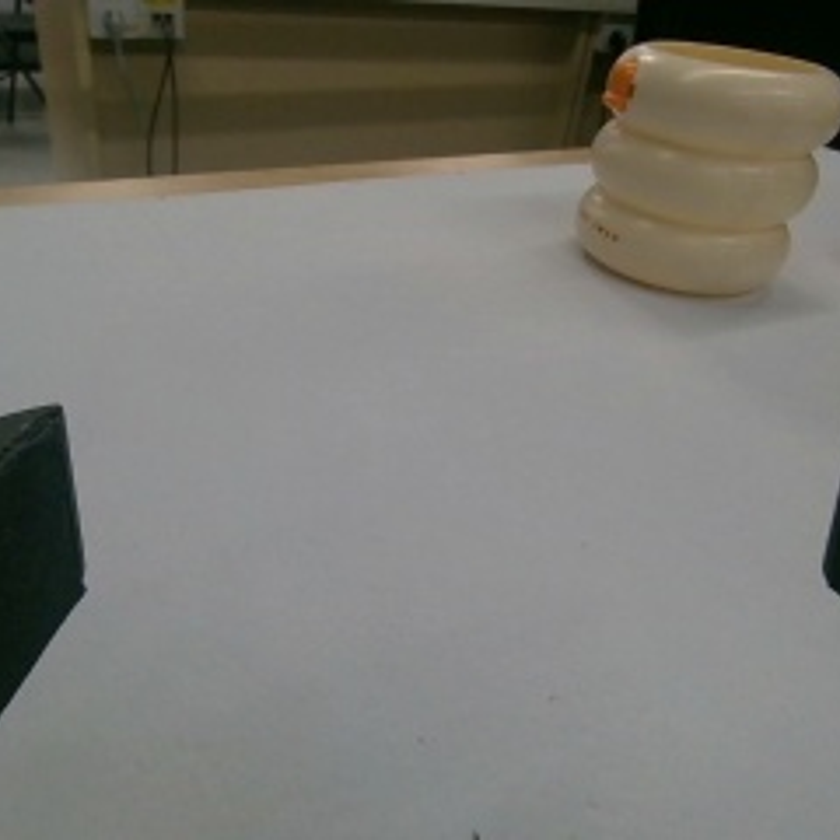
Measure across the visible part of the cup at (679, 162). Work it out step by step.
Real span: about 9.8 cm
Endpoints: (596, 143), (811, 192)
Span in pixels = sqrt((811 - 596)^2 + (192 - 143)^2) = 221 px
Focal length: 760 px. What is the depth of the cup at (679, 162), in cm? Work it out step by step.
Distance from the camera = focal length * real span / span in pixels = 760 * 9.8 / 221 = 33.7 cm
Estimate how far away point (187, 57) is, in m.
1.475
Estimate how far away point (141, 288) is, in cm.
32.1
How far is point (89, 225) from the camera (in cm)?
37.6
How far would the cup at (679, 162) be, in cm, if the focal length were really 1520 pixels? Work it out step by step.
Distance from the camera = focal length * real span / span in pixels = 1520 * 9.8 / 221 = 67.4 cm
